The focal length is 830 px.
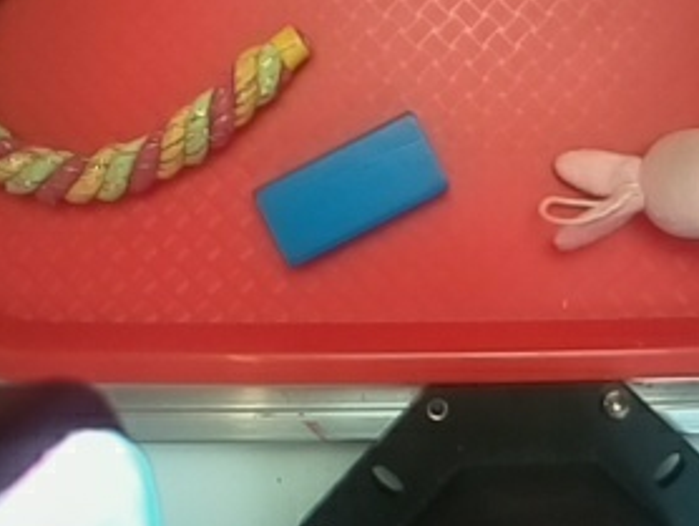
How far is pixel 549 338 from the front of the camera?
0.917ft

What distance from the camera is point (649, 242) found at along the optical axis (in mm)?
281

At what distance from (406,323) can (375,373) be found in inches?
0.82

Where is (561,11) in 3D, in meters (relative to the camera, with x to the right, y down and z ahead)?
(0.074, -0.088, 0.280)

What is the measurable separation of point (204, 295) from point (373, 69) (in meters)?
0.098

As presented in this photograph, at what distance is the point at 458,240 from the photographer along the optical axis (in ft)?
0.944

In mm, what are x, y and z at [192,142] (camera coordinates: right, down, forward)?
(-53, -40, 282)

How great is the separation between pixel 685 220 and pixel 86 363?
7.95 inches

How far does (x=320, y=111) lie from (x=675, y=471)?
0.163 meters

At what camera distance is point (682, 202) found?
259mm

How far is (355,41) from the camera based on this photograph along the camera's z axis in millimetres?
288

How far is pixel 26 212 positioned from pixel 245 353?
0.094 meters

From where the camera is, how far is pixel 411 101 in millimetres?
287

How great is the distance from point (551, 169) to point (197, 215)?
124 mm

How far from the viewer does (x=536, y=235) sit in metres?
0.285

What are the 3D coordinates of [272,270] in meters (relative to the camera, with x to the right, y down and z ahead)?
(-0.027, 0.003, 0.295)

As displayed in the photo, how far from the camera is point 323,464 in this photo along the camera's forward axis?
0.977 feet

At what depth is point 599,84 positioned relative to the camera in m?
0.280
